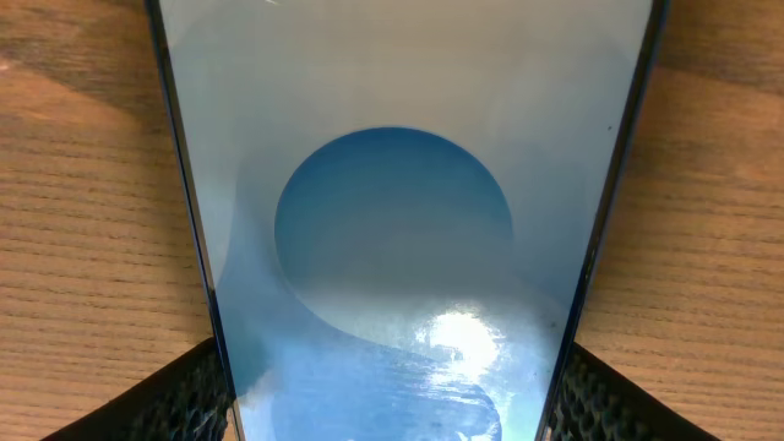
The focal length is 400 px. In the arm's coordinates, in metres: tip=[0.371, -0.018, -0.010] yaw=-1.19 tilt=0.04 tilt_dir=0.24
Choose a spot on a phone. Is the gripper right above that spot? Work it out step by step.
Phone: at (401, 129)
Where the gripper would land: (391, 361)
Offset right in the image ≈ 0.002 m
Offset up in the image ≈ 0.058 m
Image right, in the arm's axes = (cos(yaw), sin(yaw)) = (cos(-1.19), sin(-1.19)) = (0.372, -0.928)
Image up, in the arm's axes = (-sin(yaw), cos(yaw)) = (0.928, 0.372)
Move = offset right * image right + offset up * image up = 0.002 * (0.372, -0.928) + 0.058 * (0.928, 0.372) = (0.055, 0.020) m
Goal = tip + move = (0.371, -0.018) + (0.055, 0.020) = (0.426, 0.002) m
Length of the move = sqrt(0.055^2 + 0.020^2) = 0.059 m
Lined up (within 0.02 m)? 0.059 >= 0.02, so no
